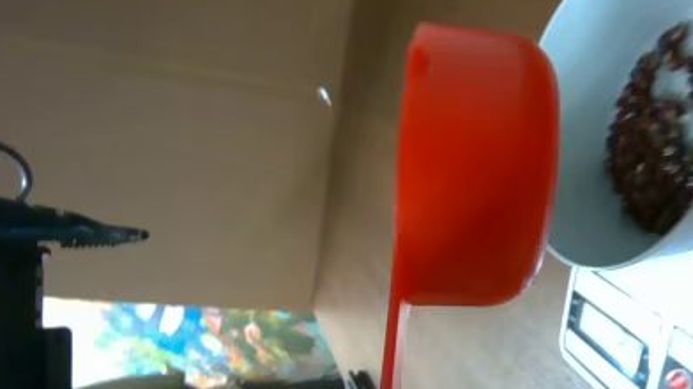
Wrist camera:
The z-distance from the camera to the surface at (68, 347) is 35.3cm.
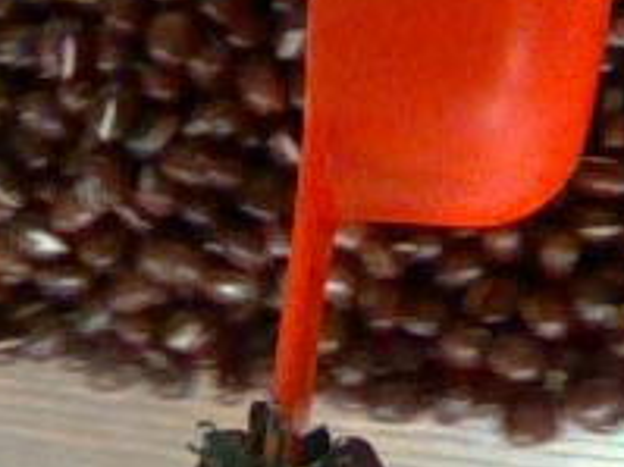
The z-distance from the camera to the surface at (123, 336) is 13.5cm.
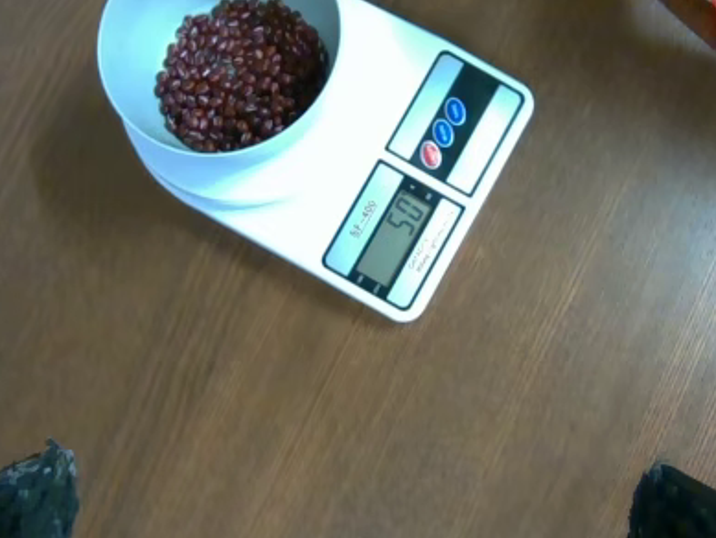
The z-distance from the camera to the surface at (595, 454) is 32.4cm.
